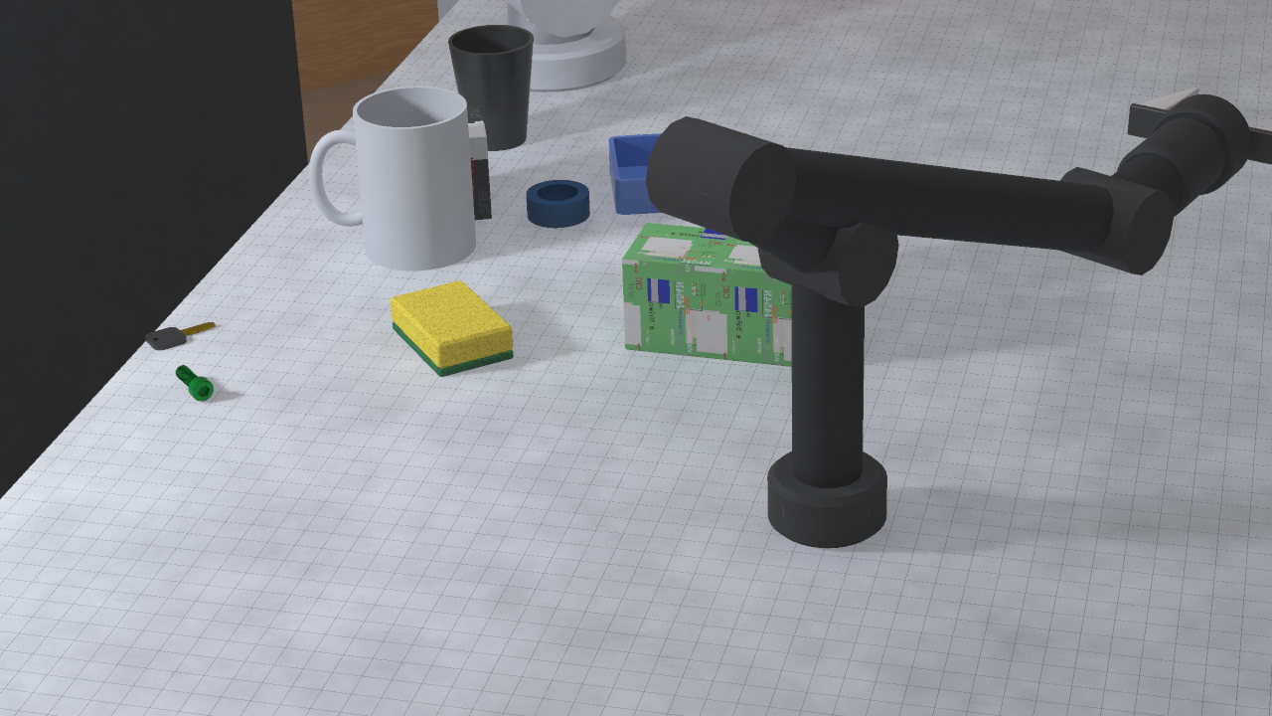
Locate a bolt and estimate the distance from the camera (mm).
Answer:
[195, 384], 1686 mm

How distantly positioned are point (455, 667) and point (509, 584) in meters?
0.089

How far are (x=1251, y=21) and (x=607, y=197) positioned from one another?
0.680 meters

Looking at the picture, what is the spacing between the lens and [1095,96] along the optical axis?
6.979 feet

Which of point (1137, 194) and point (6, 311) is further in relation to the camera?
point (6, 311)

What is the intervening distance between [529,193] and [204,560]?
1.717 ft

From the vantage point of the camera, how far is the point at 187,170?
2528 mm

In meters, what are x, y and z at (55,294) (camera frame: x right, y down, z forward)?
(-0.526, -0.057, 2.271)

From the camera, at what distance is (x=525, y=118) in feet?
6.776

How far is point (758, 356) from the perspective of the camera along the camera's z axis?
5.621 ft

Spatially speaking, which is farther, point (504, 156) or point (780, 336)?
point (504, 156)

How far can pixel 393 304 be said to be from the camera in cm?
176.5

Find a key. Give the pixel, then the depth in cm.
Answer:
(174, 336), 177.3 cm

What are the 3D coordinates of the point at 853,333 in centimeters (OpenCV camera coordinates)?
(12.6, -1.4, 145.5)

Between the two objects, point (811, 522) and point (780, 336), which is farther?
point (780, 336)

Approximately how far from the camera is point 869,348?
173.1cm

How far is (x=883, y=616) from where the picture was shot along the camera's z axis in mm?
1437

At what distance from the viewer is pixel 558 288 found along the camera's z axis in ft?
6.004

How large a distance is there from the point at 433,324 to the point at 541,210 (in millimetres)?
224
